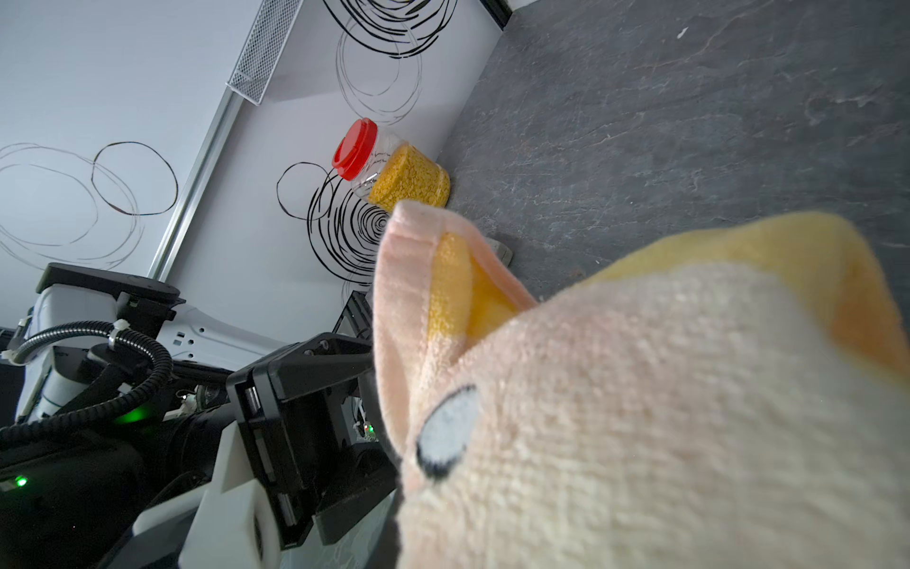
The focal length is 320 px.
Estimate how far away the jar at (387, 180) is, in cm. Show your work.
Physical span ≈ 12.4 cm
Edge pixels: (374, 203), (410, 144)
Span in pixels = sqrt((410 - 374)^2 + (203 - 144)^2) = 69 px
Distance from the camera = focal length * physical span / span in pixels = 320 * 12.4 / 69 = 57.5 cm
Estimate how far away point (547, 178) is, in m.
0.470
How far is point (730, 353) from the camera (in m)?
0.046
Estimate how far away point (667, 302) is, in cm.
5.2
